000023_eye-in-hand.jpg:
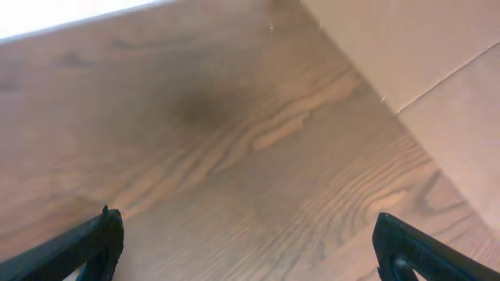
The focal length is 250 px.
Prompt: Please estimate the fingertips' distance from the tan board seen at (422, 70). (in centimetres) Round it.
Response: 44 cm

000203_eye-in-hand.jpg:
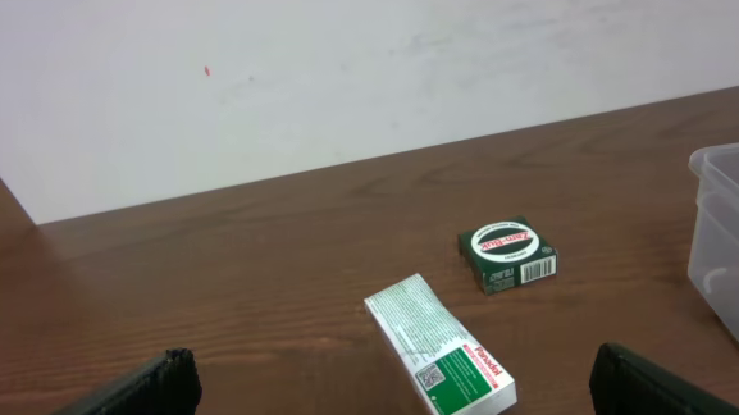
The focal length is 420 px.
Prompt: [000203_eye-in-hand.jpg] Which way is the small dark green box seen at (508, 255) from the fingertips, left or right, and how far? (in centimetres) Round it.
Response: right: 10 cm

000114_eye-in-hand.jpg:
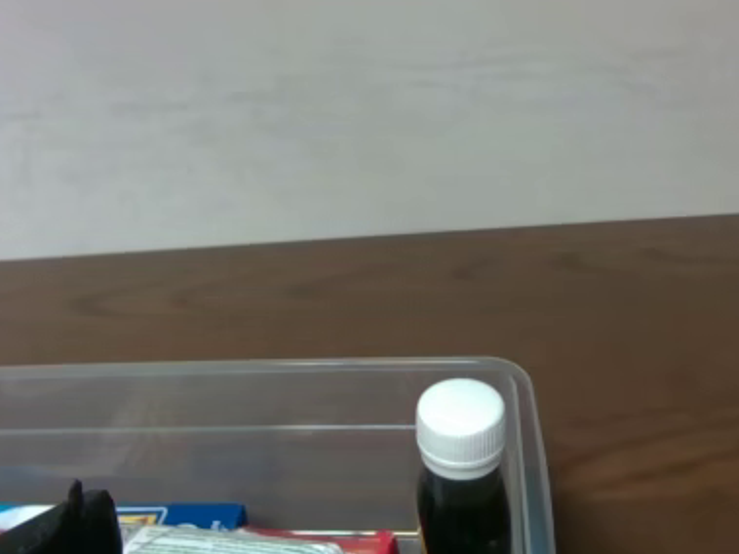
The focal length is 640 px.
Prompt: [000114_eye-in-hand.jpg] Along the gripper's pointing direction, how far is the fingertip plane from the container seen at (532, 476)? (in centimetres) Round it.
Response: 8 cm

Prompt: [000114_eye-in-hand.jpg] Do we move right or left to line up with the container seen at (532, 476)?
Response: right

